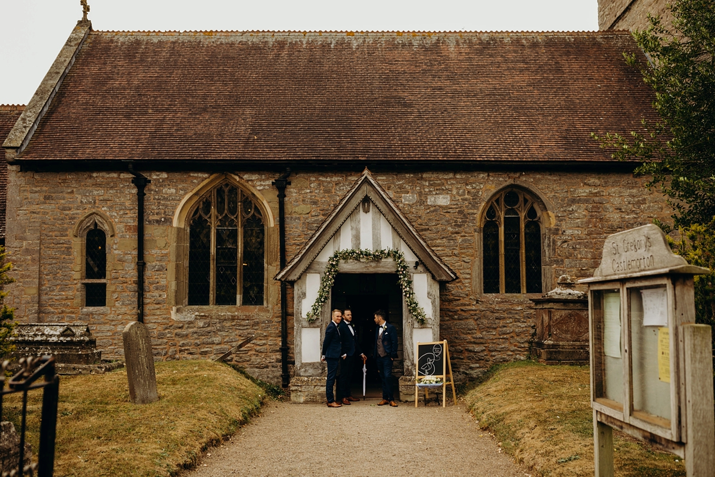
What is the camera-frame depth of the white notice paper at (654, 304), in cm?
461.3
